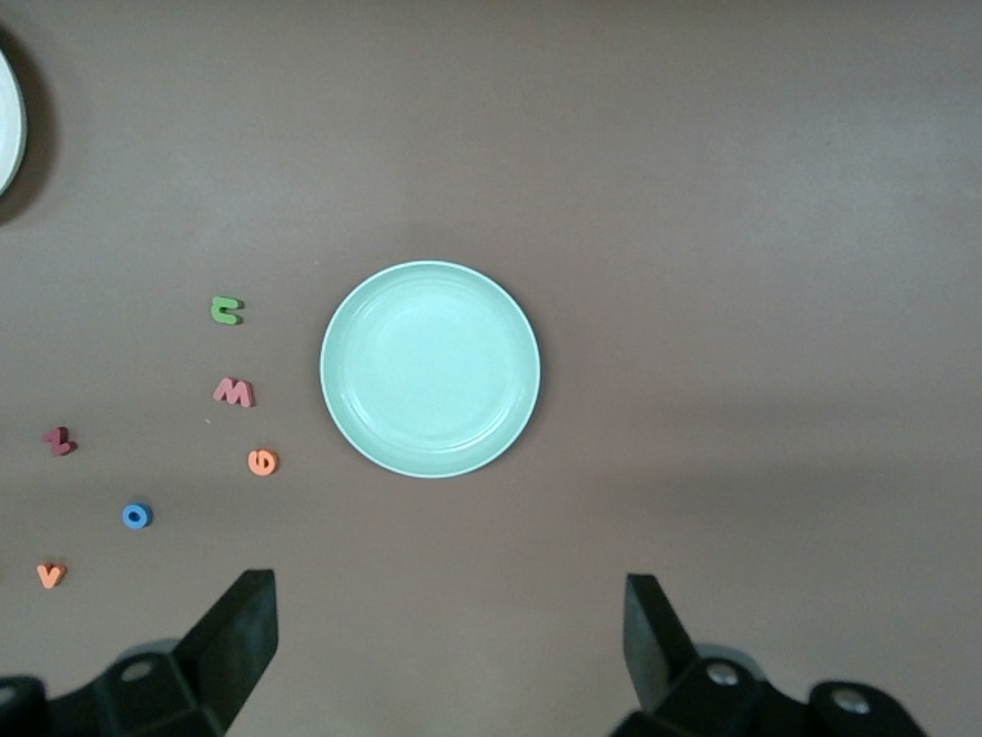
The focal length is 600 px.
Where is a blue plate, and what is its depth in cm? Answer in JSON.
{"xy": [431, 352], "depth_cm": 55.1}
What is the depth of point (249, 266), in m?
0.549
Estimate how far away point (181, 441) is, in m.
0.578
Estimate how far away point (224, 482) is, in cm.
58.4
